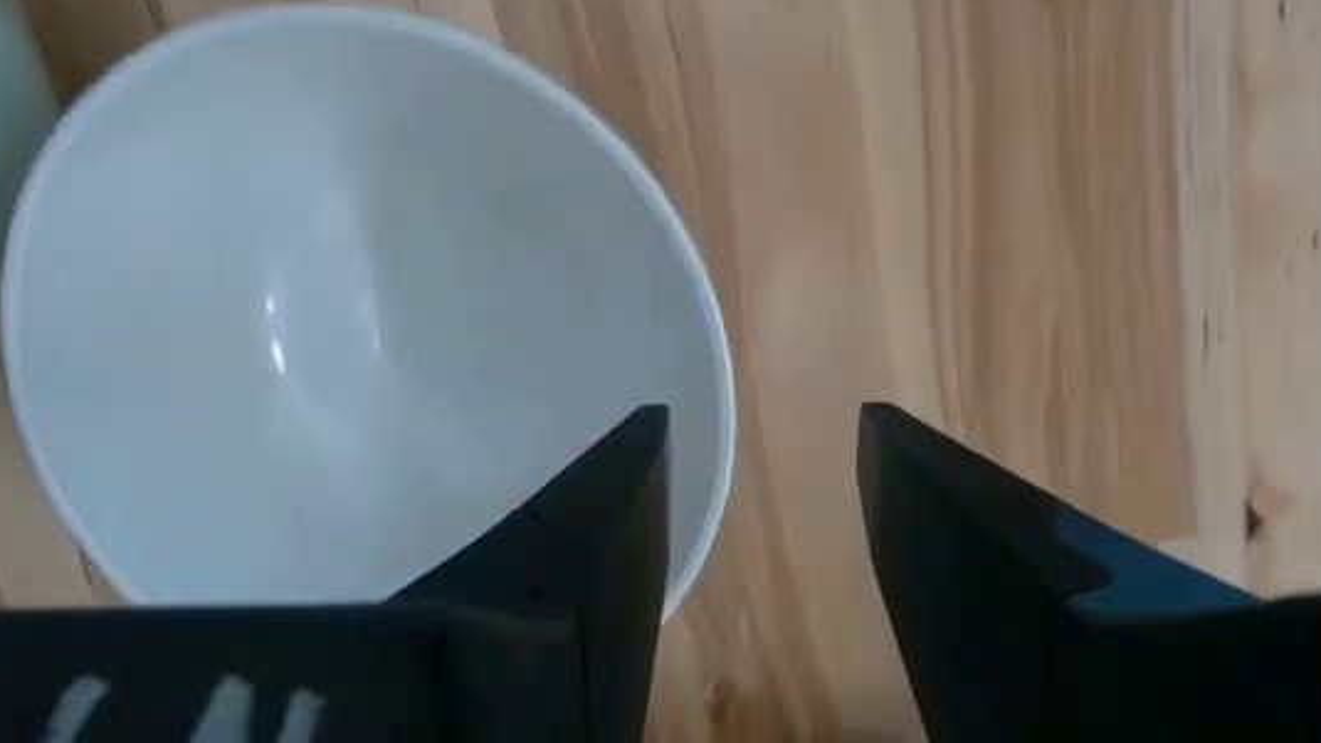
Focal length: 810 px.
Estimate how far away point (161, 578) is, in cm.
17.5
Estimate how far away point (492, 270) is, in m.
0.22
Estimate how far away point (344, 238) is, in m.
0.21
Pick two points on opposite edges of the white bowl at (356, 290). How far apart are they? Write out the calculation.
Real span ≈ 14.3 cm
Edges: (6, 298), (719, 314)
Span in the image = √((719 − 6)² + (314 − 298)²) = 713 px
